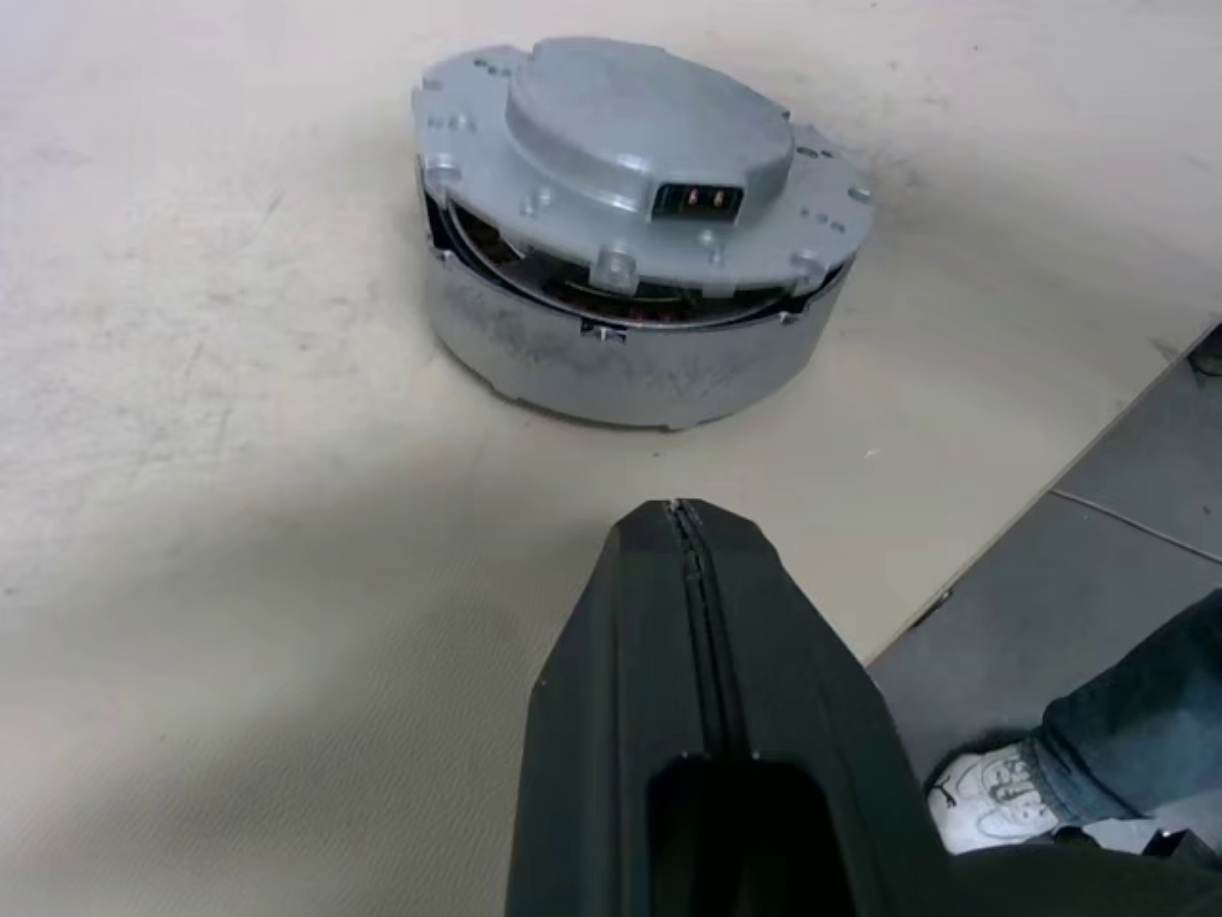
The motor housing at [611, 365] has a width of 8.4 cm.
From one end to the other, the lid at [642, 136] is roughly 9.0 cm.
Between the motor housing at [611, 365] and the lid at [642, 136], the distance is 4.0 cm.
